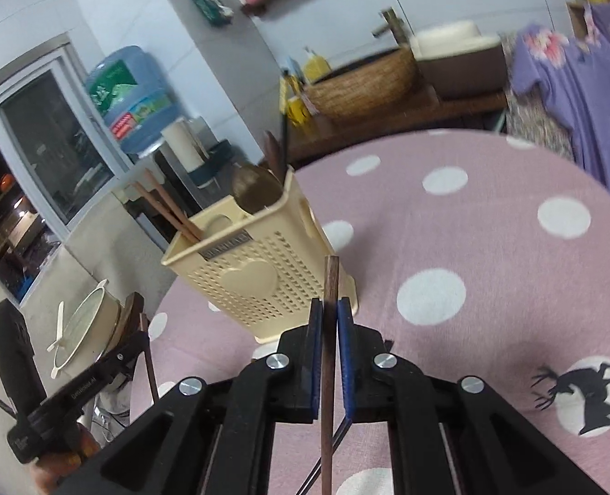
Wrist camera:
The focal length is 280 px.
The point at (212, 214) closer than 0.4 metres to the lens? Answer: Yes.
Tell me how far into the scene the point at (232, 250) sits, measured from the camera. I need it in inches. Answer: 9.0 inches from the camera.
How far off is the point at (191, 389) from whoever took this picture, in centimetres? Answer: Estimated at 6.5 centimetres.
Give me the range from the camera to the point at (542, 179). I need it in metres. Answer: It's about 0.262 metres away.
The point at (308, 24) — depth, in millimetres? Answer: 876 millimetres or so.
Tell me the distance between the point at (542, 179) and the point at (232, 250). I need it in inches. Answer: That's roughly 14.9 inches.
